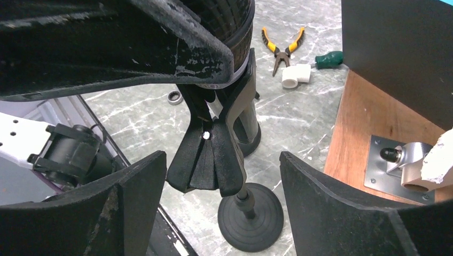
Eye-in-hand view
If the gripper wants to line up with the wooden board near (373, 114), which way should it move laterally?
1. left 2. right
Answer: 2
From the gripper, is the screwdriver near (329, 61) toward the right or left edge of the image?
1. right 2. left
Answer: 1
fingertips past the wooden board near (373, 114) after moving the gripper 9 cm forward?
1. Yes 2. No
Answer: 2
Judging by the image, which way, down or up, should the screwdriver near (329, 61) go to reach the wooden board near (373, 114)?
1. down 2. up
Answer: 1
